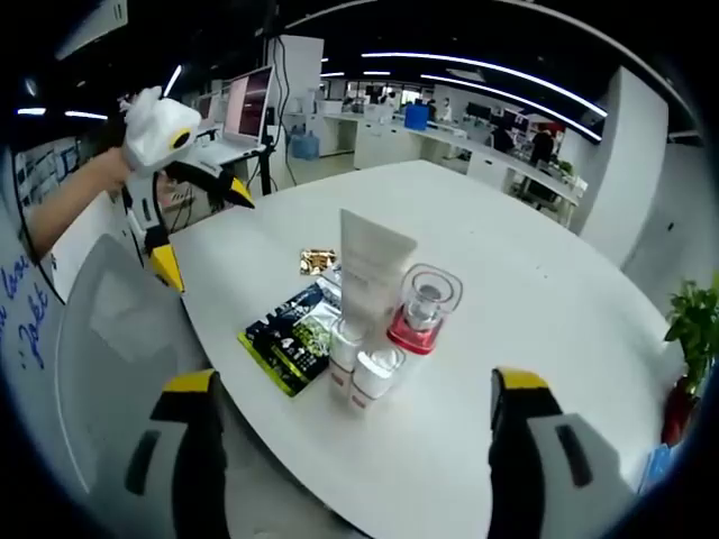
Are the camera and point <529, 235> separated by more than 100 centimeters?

no

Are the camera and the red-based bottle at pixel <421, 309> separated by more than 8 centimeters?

yes

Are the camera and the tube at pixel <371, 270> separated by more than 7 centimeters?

yes

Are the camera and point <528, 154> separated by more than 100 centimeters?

yes

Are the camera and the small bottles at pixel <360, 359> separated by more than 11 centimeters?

yes

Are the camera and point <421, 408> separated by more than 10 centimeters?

yes

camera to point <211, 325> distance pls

around 28.2 centimeters

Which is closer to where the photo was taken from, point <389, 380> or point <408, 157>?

point <389, 380>

